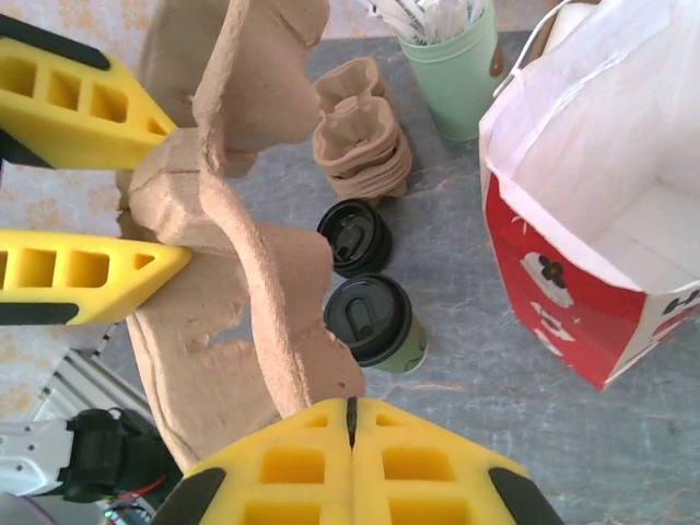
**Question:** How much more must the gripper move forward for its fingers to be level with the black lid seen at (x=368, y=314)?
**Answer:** 261 millimeters

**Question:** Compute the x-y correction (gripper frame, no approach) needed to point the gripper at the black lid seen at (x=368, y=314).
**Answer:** 12 millimeters right and 144 millimeters down

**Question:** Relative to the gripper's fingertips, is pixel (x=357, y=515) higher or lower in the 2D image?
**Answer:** lower

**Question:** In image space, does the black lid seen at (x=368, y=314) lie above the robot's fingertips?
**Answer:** yes

